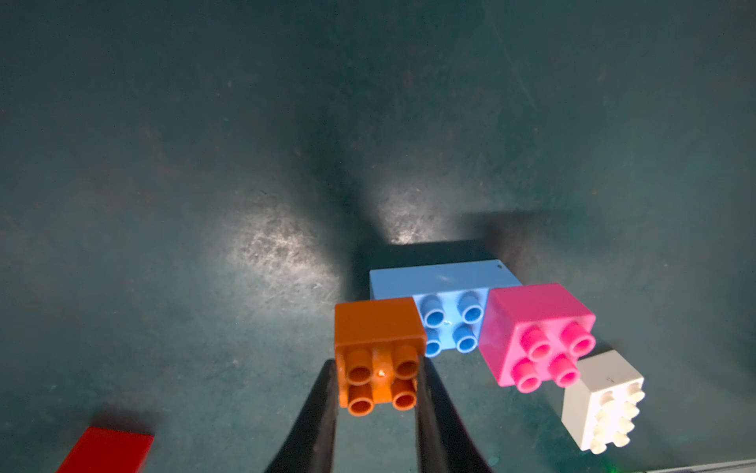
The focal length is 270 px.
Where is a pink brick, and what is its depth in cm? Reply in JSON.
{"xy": [536, 337], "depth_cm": 9.1}
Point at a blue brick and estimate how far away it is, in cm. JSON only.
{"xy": [447, 289], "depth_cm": 10.7}
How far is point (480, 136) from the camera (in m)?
0.098
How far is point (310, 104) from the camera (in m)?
0.088
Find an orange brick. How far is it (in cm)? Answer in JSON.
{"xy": [379, 336], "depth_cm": 8.3}
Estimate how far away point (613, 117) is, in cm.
10.1
